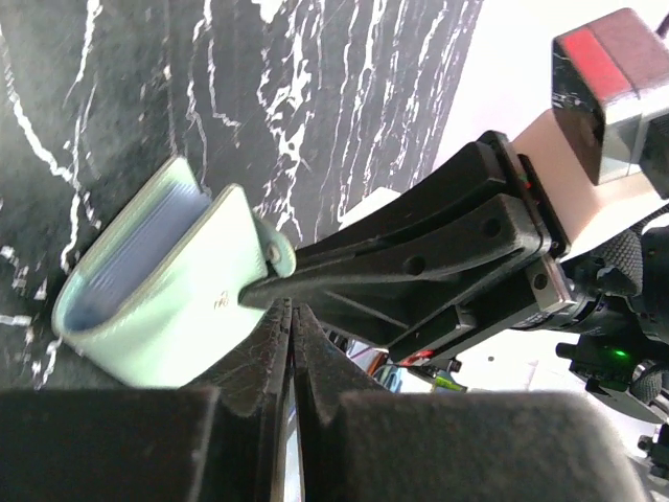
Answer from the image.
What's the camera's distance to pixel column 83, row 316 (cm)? Maybe 14.4 centimeters.
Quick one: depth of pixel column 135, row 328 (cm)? The camera is 14.1 centimeters from pixel column 135, row 328.
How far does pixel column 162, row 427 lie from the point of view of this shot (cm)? Close to 3.1 centimeters.
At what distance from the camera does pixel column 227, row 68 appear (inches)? 7.1 inches or so.
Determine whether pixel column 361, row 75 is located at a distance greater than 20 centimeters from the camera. Yes
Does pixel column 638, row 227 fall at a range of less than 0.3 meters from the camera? Yes
